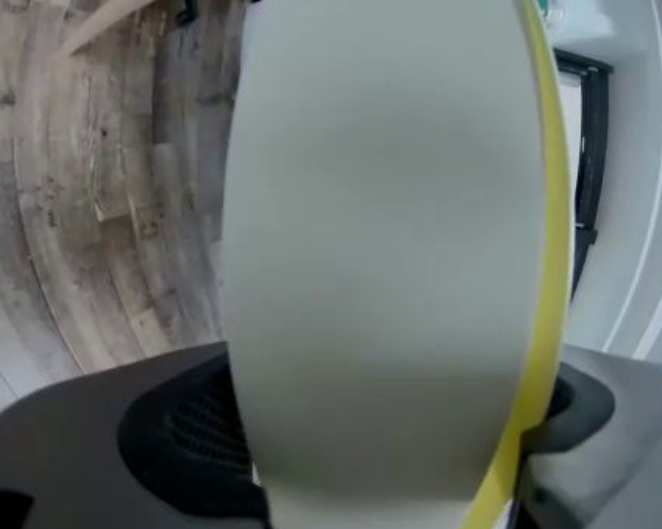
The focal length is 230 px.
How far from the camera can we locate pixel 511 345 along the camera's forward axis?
0.062m

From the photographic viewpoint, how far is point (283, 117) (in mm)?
64

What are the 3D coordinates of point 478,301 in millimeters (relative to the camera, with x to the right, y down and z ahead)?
(43, 13, 62)

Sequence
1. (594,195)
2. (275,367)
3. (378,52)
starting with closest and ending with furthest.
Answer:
1. (378,52)
2. (275,367)
3. (594,195)

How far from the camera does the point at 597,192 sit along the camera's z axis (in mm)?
681

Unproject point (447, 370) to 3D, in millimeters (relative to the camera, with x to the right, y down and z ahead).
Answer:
(35, 35, 68)

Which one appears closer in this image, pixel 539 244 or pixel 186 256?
pixel 539 244

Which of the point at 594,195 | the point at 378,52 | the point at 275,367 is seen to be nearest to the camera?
the point at 378,52

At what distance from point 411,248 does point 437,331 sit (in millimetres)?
27

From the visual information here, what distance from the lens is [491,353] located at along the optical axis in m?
0.064

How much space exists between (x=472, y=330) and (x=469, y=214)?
3.6 cm

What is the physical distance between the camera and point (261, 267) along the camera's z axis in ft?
0.245

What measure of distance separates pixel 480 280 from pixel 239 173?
0.081 meters

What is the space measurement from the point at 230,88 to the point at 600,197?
1.842 metres

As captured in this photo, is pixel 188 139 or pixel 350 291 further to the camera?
pixel 188 139

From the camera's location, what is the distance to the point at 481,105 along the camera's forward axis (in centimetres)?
5.0

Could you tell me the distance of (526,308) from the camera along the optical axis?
2.30 inches

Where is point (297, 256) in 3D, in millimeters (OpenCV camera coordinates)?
(-10, -2, 71)

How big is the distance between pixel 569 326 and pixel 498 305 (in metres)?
1.643

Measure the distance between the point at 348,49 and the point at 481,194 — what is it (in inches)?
2.45

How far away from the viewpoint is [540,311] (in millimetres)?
57

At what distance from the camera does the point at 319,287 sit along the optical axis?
0.234 feet

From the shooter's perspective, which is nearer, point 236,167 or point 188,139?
point 236,167
